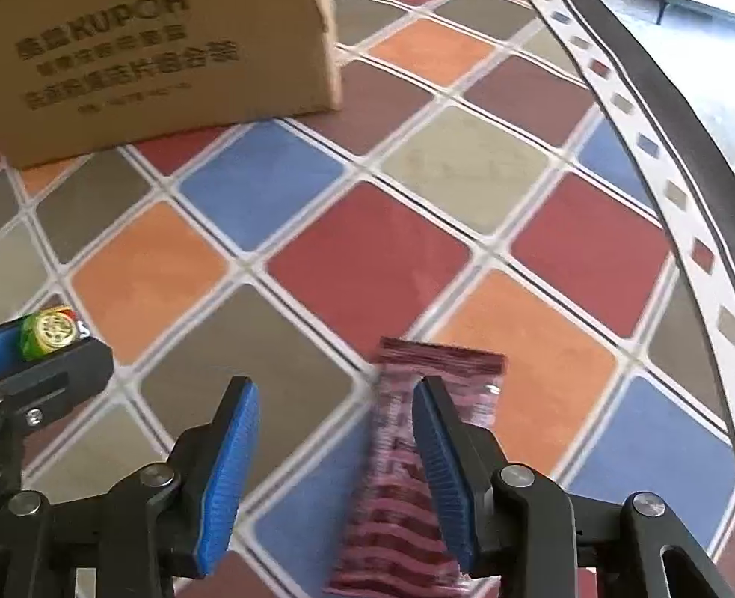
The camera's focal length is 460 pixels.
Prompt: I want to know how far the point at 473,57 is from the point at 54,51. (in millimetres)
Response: about 250mm

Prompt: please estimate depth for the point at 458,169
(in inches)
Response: about 8.5in

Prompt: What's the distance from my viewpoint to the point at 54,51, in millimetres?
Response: about 170mm

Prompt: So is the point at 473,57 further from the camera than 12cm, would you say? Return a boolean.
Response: true

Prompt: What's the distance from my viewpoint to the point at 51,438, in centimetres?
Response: about 16.0cm

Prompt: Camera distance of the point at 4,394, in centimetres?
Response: about 8.6cm

